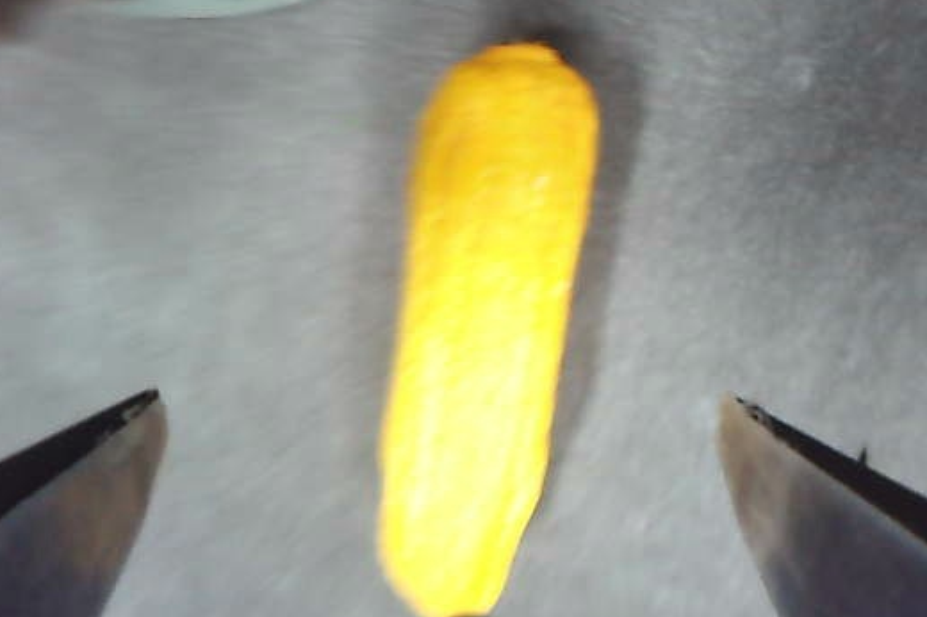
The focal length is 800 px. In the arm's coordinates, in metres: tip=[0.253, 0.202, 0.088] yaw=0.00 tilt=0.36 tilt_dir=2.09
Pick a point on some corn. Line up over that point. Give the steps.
Corn: at (487, 334)
Spot straight below the gripper: (492, 367)
Error right in the image ≈ -0.001 m
Error up in the image ≈ 0.008 m
Image right, in the arm's axes = (cos(yaw), sin(yaw)) = (cos(0.00), sin(0.00)) = (1.000, 0.000)
Image up, in the arm's axes = (-sin(yaw), cos(yaw)) = (0.000, 1.000)
Move = error right × image right + error up × image up = -0.001 × (1.000, 0.000) + 0.008 × (0.000, 1.000) = (-0.001, 0.008) m
Target = tip + move = (0.253, 0.202) + (-0.001, 0.008) = (0.252, 0.210) m
Distance to move = √((-0.001)² + 0.008²) = 0.008 m
Lined up before the move (within 0.02 m)? 0.008 < 0.02, so yes
